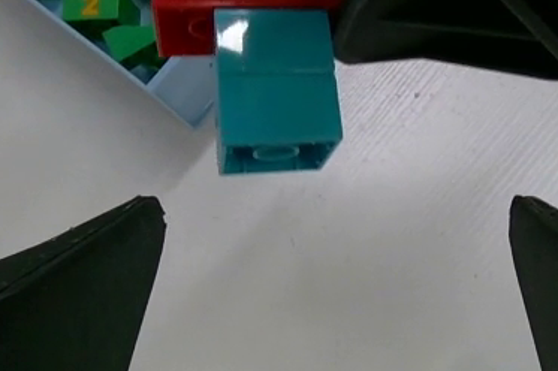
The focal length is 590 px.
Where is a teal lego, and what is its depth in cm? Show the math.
Position in the image: (279, 105)
Edges: (276, 10), (281, 170)
Size in pixels = sqrt((281 - 276)^2 + (170 - 10)^2) = 160 px
Physical size ≈ 4.4 cm
Distance = focal length * physical size / size in pixels = 590 * 4.4 / 160 = 16.2 cm
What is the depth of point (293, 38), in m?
0.161
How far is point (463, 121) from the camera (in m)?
0.343
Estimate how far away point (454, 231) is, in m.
0.329
